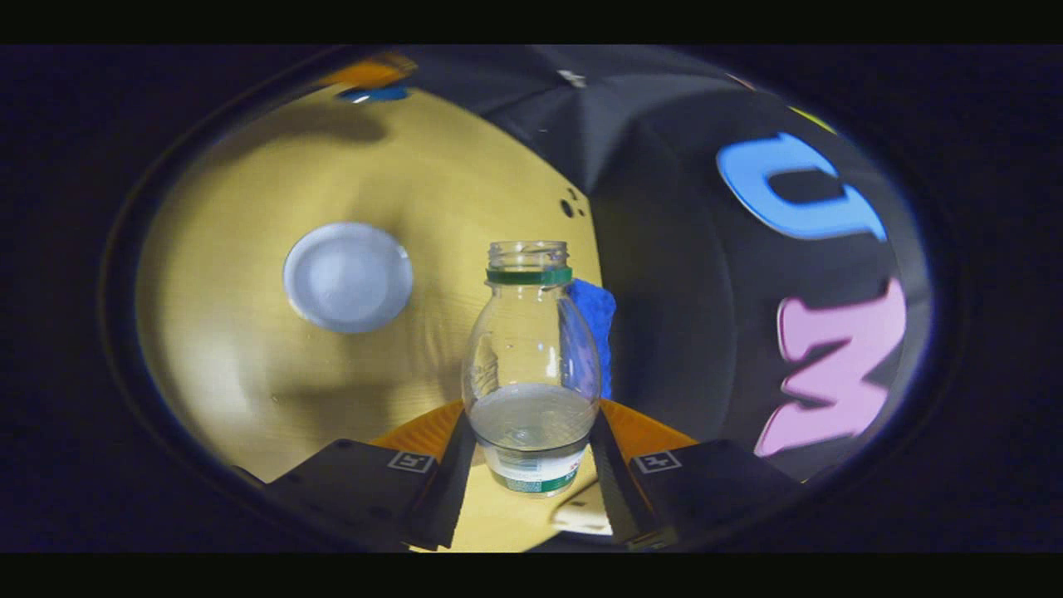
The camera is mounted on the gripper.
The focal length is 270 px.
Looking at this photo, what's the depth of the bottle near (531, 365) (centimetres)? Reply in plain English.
The depth of the bottle near (531, 365) is 9.9cm.
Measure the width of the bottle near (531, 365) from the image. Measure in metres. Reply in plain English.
The true width of the bottle near (531, 365) is 0.056m.
